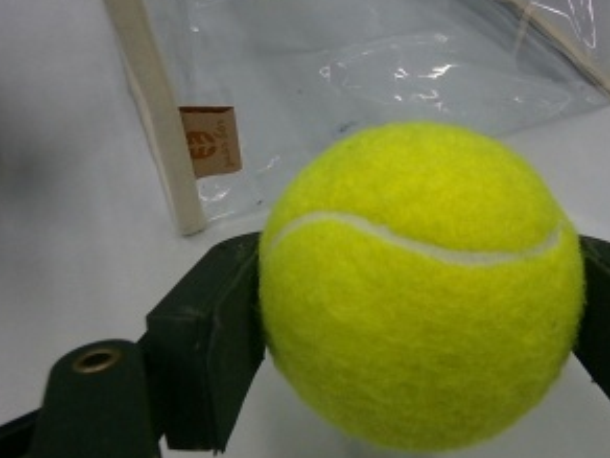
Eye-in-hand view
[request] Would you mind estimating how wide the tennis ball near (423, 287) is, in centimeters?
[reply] 5.8cm
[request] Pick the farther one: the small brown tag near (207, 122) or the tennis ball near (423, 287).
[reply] The small brown tag
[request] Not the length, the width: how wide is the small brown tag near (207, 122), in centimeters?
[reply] 1.6cm
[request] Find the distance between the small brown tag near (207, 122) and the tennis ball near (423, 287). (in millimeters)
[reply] 115mm
